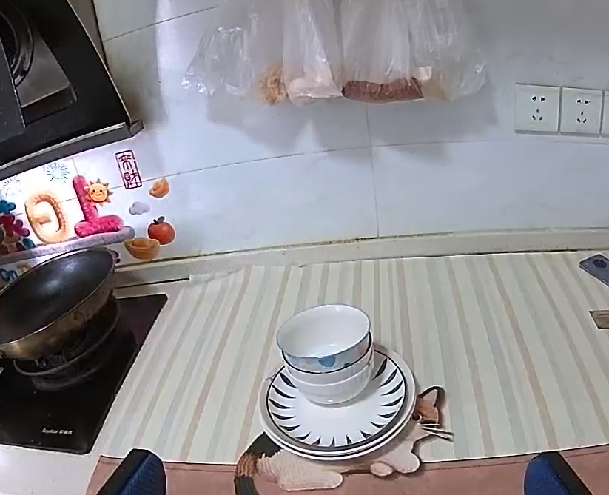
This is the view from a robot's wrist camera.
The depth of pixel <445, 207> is 83cm.
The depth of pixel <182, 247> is 94cm.
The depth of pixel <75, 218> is 92cm.
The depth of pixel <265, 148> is 81cm.
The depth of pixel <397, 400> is 53cm.
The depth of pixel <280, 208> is 87cm.
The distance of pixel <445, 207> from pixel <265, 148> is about 35cm.
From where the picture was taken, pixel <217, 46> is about 65cm away.
